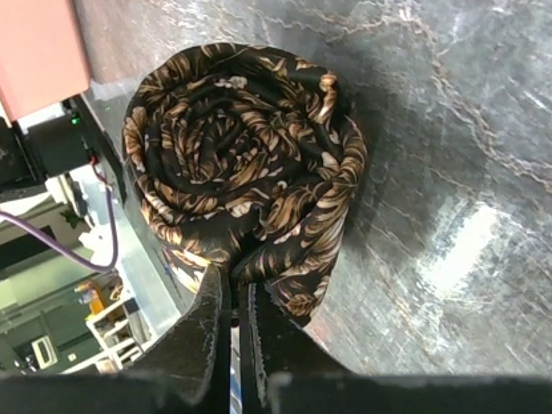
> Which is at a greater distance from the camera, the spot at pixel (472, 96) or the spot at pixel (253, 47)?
The spot at pixel (253, 47).
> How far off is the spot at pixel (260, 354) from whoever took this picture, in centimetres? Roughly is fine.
Around 8 cm.
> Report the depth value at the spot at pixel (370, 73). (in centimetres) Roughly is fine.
Around 13 cm.
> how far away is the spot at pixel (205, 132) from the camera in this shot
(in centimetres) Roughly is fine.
Around 14 cm.
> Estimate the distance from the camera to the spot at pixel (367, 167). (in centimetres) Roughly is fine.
Around 15 cm.
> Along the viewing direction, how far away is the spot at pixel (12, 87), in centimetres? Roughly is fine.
Around 42 cm.
